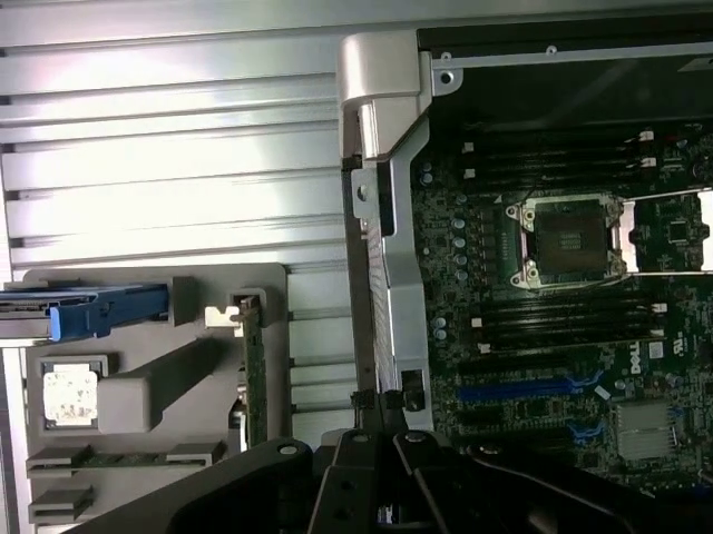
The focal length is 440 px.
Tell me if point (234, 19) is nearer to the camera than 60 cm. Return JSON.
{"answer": true}

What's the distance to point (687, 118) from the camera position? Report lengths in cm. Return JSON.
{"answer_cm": 35.0}

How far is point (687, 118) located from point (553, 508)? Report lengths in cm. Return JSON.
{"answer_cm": 38.8}

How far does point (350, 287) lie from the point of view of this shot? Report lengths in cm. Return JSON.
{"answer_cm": 37.2}

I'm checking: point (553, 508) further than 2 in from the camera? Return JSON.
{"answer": true}

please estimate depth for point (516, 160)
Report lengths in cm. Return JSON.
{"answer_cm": 35.1}

